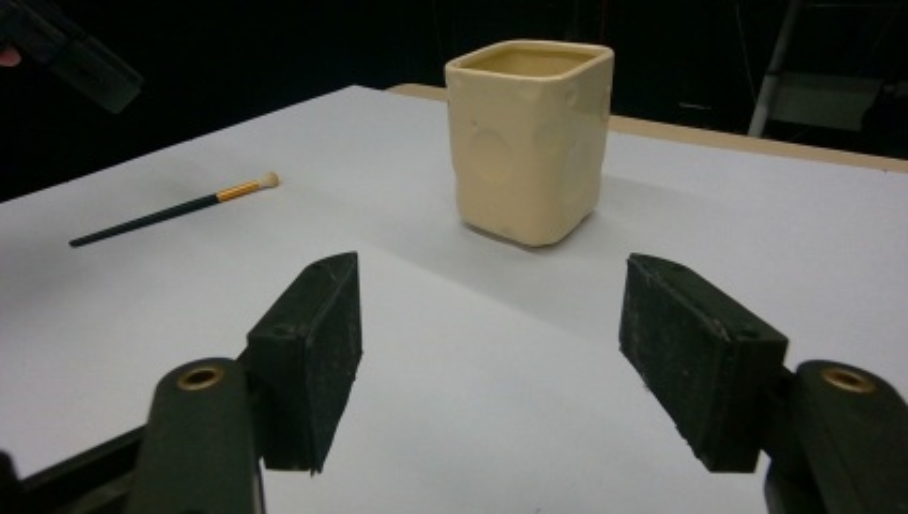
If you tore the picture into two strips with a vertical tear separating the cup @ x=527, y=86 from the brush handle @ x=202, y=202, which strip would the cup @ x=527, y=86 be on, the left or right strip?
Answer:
right
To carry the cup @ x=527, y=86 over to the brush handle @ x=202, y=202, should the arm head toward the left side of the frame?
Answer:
yes
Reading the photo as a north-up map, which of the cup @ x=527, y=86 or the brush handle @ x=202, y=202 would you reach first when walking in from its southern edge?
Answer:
the brush handle
